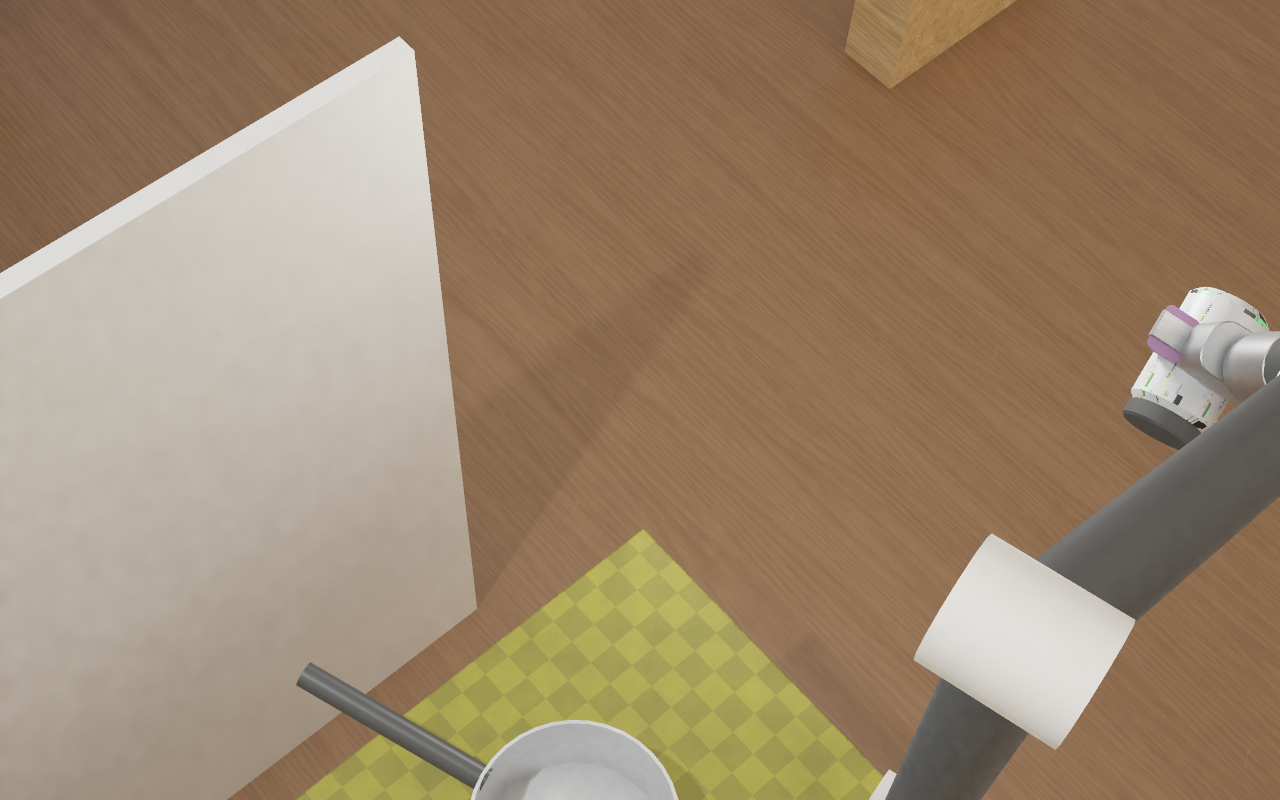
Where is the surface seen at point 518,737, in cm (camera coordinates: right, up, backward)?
(-9.9, -27.5, -137.1)

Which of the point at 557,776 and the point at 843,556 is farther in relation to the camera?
the point at 843,556

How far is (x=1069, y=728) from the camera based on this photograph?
77.1 cm

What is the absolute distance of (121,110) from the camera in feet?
9.081

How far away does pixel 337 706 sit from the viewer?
4.464 feet

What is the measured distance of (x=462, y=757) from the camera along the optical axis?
1.358 m

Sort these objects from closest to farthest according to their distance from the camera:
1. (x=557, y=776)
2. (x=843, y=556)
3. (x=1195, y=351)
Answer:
(x=1195, y=351) → (x=557, y=776) → (x=843, y=556)

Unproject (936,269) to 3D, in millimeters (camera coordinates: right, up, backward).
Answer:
(469, 206, -2664)

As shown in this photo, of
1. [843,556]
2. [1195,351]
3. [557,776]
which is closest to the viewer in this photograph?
[1195,351]

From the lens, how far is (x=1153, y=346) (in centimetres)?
124.9

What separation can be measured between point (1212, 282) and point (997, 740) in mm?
1964

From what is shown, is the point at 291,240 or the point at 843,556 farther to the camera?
the point at 843,556

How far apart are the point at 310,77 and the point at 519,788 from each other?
1691mm

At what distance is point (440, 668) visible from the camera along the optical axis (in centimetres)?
229.0

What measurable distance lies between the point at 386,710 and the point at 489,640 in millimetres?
955

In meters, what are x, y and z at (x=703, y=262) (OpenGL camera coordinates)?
(0.100, 0.217, -2.654)

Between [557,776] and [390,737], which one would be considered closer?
[390,737]

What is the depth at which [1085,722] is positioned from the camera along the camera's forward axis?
2.285 metres

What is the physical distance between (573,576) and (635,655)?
2.823 ft

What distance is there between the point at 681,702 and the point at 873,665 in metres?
0.878

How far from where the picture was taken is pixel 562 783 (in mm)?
1445

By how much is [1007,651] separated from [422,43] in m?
2.279

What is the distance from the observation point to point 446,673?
7.503 ft
